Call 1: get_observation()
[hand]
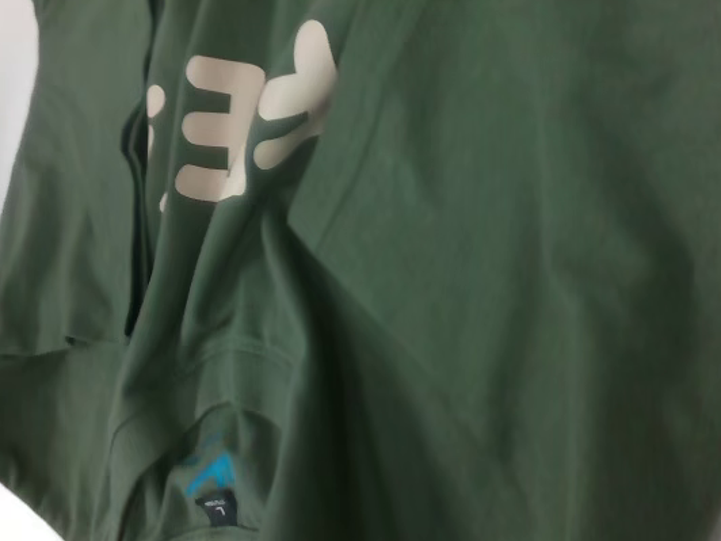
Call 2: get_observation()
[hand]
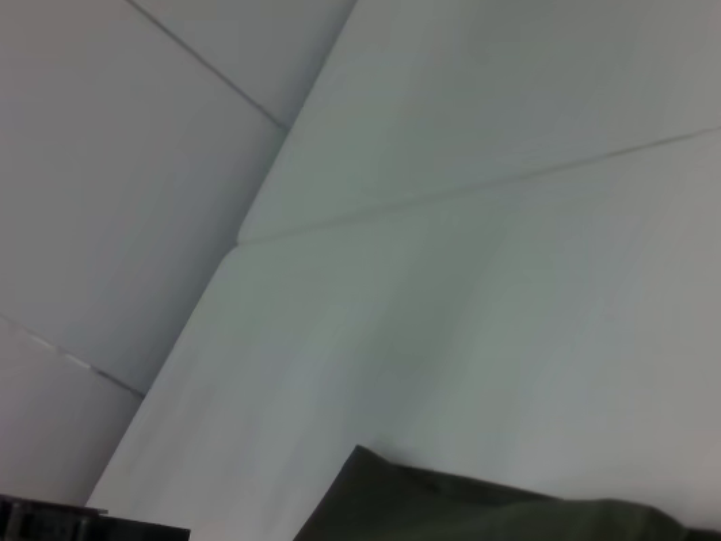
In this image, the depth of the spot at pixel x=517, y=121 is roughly 66 cm.
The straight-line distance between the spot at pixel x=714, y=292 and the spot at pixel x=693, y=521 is 12 cm.
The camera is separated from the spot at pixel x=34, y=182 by 94 cm.
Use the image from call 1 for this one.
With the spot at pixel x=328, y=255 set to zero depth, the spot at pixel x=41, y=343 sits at 13 cm.
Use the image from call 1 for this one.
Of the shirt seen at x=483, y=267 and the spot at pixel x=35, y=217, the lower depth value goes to the shirt seen at x=483, y=267.
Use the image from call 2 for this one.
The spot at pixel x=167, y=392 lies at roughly 90 cm from the camera.
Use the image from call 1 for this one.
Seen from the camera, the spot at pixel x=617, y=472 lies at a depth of 20 cm.
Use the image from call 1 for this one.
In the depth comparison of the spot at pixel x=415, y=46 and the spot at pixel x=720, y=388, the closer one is the spot at pixel x=720, y=388.
